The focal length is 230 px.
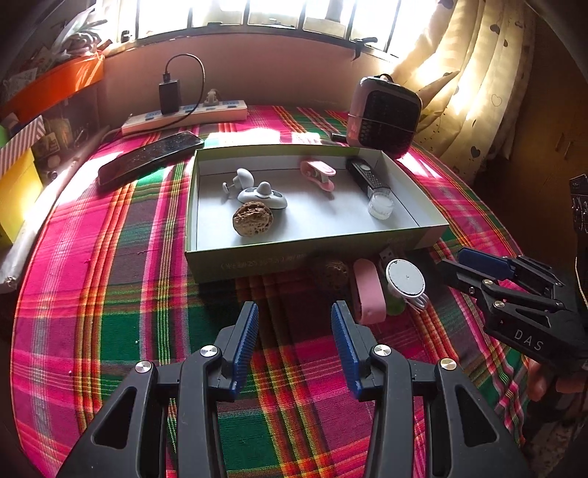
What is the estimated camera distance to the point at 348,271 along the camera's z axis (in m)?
0.153

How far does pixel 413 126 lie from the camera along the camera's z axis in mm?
292

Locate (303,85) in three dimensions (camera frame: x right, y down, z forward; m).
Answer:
(0.024, -0.440, 0.492)

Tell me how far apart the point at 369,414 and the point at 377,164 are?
296 mm

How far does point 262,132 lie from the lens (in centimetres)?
33.9

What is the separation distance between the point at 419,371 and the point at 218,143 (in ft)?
1.137

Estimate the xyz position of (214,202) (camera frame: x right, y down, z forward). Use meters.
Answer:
(-0.078, -0.046, 0.210)

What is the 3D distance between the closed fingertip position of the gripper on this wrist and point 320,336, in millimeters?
34

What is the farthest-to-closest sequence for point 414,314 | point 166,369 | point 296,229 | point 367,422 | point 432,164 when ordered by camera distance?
point 432,164
point 296,229
point 414,314
point 367,422
point 166,369

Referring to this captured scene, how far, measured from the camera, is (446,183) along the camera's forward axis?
35.1 centimetres

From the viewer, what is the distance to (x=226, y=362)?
0.072m

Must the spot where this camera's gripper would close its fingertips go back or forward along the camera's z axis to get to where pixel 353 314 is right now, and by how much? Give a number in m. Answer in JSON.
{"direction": "forward", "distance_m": 0.028}

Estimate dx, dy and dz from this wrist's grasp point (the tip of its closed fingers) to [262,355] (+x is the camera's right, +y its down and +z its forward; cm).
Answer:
(-2.0, 3.2, 0.2)

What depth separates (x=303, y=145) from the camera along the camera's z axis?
247 mm

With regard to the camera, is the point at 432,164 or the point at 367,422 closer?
the point at 367,422

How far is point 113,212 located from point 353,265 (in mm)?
249

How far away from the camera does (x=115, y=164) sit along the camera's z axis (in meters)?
0.231

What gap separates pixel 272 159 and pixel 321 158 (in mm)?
62

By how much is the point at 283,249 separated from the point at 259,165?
0.479ft

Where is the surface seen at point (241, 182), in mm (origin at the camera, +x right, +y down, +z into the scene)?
(-50, -65, 208)

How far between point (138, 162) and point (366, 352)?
321 mm

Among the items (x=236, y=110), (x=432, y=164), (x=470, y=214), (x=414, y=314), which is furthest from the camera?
(x=432, y=164)

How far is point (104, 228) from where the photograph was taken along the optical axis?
174 millimetres

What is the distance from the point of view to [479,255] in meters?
0.150

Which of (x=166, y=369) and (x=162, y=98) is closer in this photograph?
(x=166, y=369)

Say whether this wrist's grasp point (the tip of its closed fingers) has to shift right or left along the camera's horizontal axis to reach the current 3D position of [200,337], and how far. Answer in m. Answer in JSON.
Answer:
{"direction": "left", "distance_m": 0.061}
